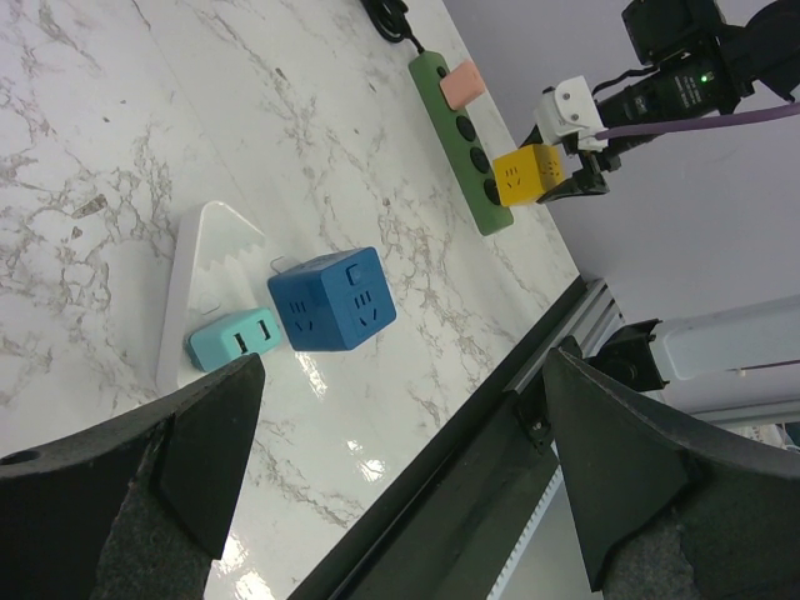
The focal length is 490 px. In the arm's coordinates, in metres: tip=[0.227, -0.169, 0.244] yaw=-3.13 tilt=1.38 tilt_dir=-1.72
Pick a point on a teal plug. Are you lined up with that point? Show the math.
Teal plug: at (245, 331)
Going straight down, the gripper lands at: (168, 452)
Offset right in the picture: about 0.009 m
Offset up in the picture: about 0.060 m
Picture right, in the arm's axes = (cos(yaw), sin(yaw)) = (cos(-3.13), sin(-3.13)) = (-1.000, -0.012)
Picture up, in the arm's axes = (-sin(yaw), cos(yaw)) = (0.012, -1.000)
Move = offset right * picture right + offset up * picture up = 0.009 * (-1.000, -0.012) + 0.060 * (0.012, -1.000) = (-0.008, -0.060) m
New position = tip + move = (0.227, -0.169) + (-0.008, -0.060) = (0.219, -0.229) m
Length of the move = sqrt((-0.008)^2 + (-0.060)^2) = 0.061 m
Lined up (within 0.02 m)? 0.061 >= 0.02, so no
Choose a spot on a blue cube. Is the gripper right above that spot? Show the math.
Blue cube: at (334, 303)
Going straight down, the gripper lands at: (168, 452)
Offset right in the picture: about 0.061 m
Offset up in the picture: about 0.091 m
Picture right, in the arm's axes = (cos(yaw), sin(yaw)) = (cos(-3.13), sin(-3.13)) = (-1.000, -0.012)
Picture up, in the arm's axes = (-sin(yaw), cos(yaw)) = (0.012, -1.000)
Move = offset right * picture right + offset up * picture up = 0.061 * (-1.000, -0.012) + 0.091 * (0.012, -1.000) = (-0.060, -0.092) m
New position = tip + move = (0.227, -0.169) + (-0.060, -0.092) = (0.167, -0.261) m
Length of the move = sqrt((-0.060)^2 + (-0.092)^2) = 0.110 m
Lined up (within 0.02 m)? 0.110 >= 0.02, so no
